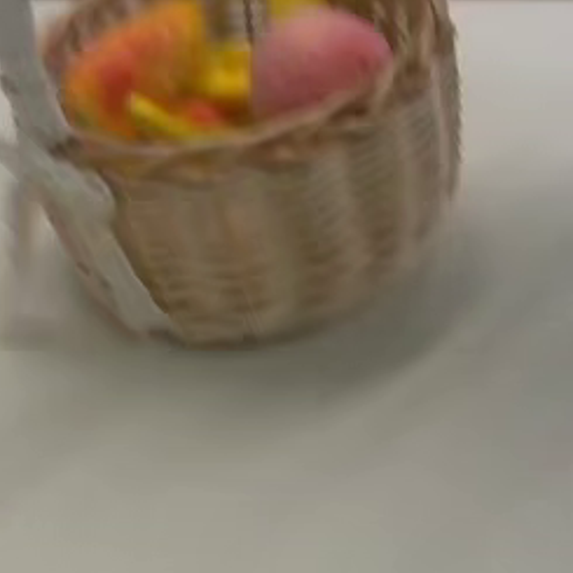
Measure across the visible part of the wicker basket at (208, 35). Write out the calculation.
Real size ~ 17.3 cm
Endpoints: (1, 63), (446, 5)
Size in pixels = sqrt((446 - 1)**2 + (63 - 5)**2) = 449 px
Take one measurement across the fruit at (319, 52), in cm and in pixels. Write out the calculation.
Real size ~ 5.2 cm
Endpoints: (252, 79), (374, 31)
Size in pixels = sqrt((374 - 252)**2 + (79 - 31)**2) = 131 px
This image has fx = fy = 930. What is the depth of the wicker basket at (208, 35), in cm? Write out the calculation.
Depth = focal length * real size / size in pixels = 930 * 17.3 / 449 = 35.8 cm
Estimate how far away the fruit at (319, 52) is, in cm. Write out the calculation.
Depth = focal length * real size / size in pixels = 930 * 5.2 / 131 = 36.9 cm
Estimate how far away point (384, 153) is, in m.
0.334
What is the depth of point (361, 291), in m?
0.375
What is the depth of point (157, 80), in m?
0.418
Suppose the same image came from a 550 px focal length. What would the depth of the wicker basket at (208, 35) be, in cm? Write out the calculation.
Depth = focal length * real size / size in pixels = 550 * 17.3 / 449 = 21.2 cm
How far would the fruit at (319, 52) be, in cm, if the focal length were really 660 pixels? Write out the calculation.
Depth = focal length * real size / size in pixels = 660 * 5.2 / 131 = 26.2 cm
